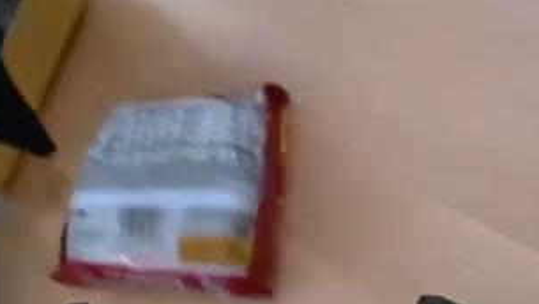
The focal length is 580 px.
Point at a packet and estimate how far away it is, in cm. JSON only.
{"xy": [181, 193], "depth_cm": 28.4}
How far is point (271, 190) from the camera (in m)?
0.279
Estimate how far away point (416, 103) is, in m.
0.252
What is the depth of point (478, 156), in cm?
23.3
